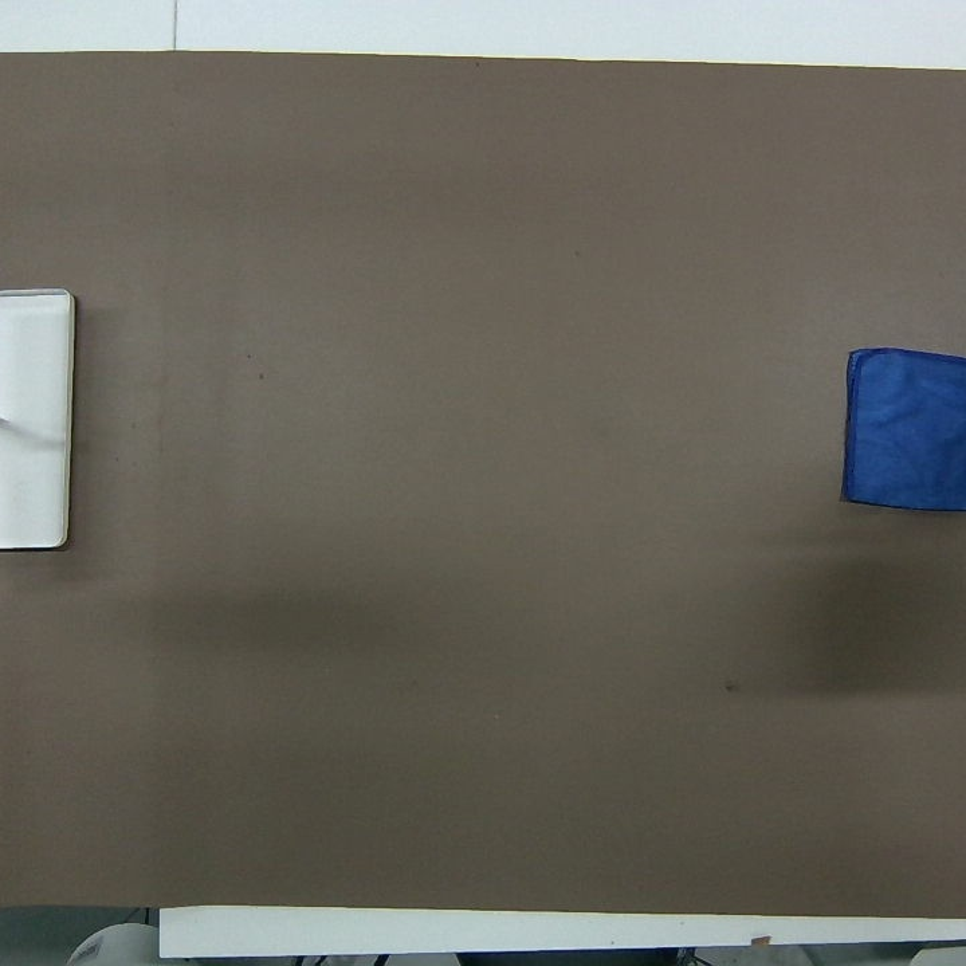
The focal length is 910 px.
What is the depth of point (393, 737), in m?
0.837
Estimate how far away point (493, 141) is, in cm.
88.2
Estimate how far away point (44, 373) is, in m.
0.854
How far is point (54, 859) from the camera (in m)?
0.811
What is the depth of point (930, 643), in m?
0.843
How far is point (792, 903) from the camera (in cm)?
81.7
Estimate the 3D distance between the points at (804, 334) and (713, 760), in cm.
40.6
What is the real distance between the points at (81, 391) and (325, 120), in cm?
34.5
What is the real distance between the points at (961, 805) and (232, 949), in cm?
66.9
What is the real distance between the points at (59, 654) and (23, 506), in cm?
14.1
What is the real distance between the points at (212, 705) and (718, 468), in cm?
51.3
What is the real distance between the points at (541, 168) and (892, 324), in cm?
36.8
